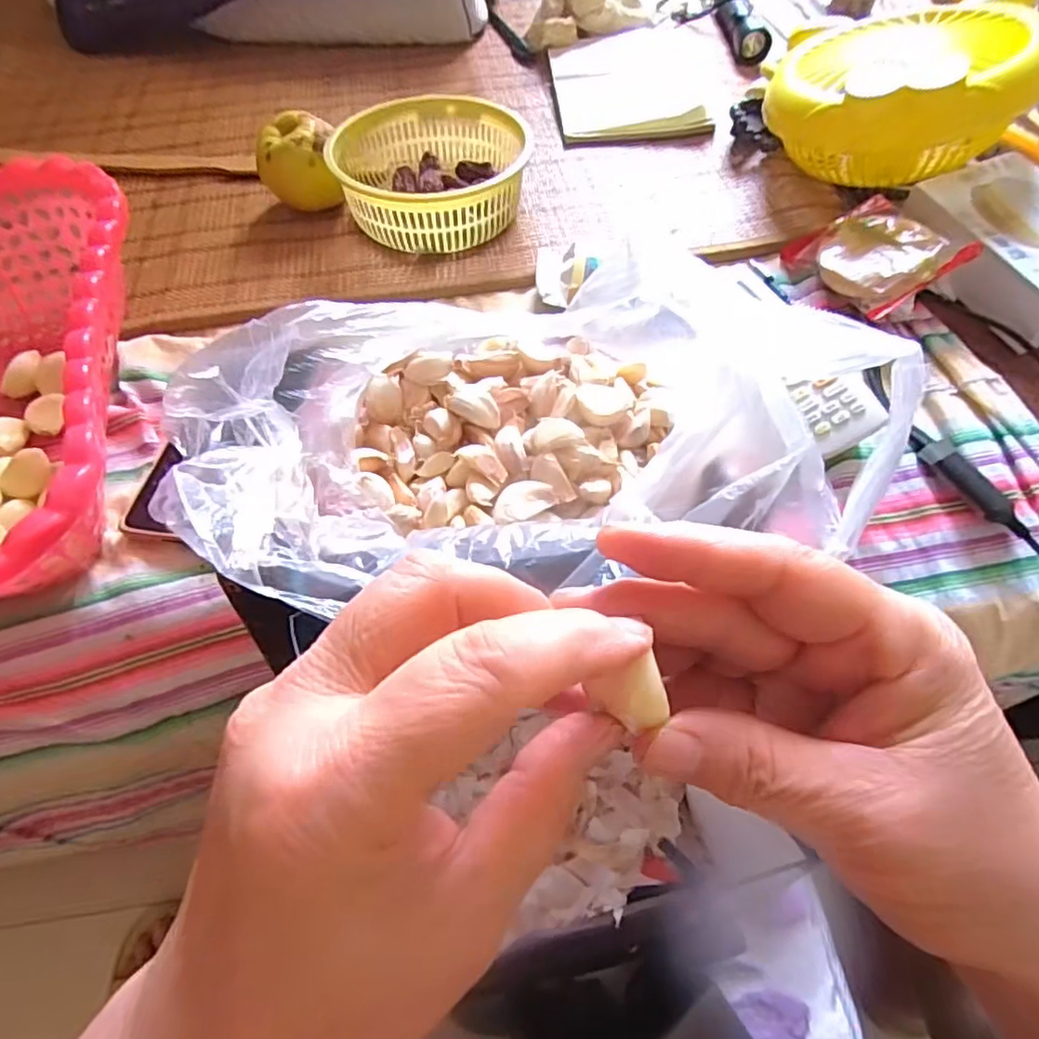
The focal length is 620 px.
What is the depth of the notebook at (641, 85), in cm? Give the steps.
Endpoints: (551, 84), (712, 84)
Real size ≈ 16.0 cm
Size in pixels = 712 - 551 = 161 px
Distance from the camera = focal length * real size / size in pixels = 620 * 16.0 / 161 = 61.6 cm
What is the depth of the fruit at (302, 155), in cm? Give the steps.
Endpoints: (300, 110), (300, 211)
Real size ≈ 8.0 cm
Size in pixels = 211 - 110 = 101 px
Distance from the camera = focal length * real size / size in pixels = 620 * 8.0 / 101 = 49.1 cm
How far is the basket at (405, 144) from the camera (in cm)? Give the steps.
Endpoints: (323, 151), (531, 151)
Real size ≈ 16.6 cm
Size in pixels = 531 - 323 = 208 px
Distance from the camera = focal length * real size / size in pixels = 620 * 16.6 / 208 = 49.5 cm
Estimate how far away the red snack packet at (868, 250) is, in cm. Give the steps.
Endpoints: (782, 260), (980, 245)
Real size ≈ 13.9 cm
Size in pixels = sqrt((980 - 782)^2 + (260 - 245)^2) = 199 px
Distance from the camera = focal length * real size / size in pixels = 620 * 13.9 / 199 = 43.3 cm
